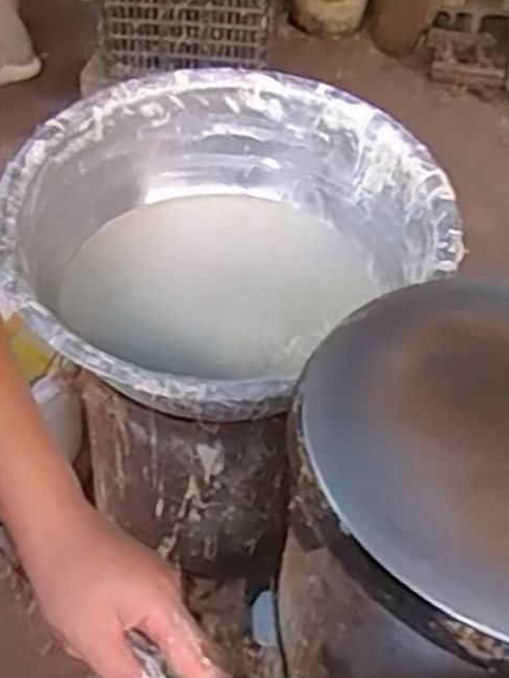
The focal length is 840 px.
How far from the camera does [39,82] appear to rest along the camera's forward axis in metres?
2.597

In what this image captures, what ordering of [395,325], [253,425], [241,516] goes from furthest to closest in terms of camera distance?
1. [241,516]
2. [253,425]
3. [395,325]

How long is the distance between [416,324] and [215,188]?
0.566m

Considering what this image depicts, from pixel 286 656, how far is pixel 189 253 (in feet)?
1.870

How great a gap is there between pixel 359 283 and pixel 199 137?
324 millimetres

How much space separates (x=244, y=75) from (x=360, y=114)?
0.177 meters

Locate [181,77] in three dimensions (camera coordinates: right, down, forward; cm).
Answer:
(-10.4, -37.1, 115.7)

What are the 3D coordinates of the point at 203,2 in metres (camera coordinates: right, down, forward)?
(-0.138, -0.908, 2.189)

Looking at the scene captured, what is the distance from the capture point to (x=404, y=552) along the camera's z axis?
0.595 meters

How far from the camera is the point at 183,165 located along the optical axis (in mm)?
1218

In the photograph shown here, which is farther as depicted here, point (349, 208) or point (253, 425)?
point (349, 208)

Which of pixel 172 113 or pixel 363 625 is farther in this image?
pixel 172 113

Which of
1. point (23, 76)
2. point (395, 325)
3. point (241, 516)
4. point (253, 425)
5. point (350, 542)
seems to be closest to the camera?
point (350, 542)

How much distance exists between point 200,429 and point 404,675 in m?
0.409

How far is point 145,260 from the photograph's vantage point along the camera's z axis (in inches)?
45.93

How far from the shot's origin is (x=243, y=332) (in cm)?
108.5

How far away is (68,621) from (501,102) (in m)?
2.648

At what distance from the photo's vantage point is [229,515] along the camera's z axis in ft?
3.725

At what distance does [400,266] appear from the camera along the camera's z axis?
111.5 centimetres

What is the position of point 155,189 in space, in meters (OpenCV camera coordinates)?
(-0.145, -0.222, 1.210)

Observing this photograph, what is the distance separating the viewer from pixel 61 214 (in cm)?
108.8

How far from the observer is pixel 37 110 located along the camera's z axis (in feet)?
8.410

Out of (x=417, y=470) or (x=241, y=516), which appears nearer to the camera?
(x=417, y=470)
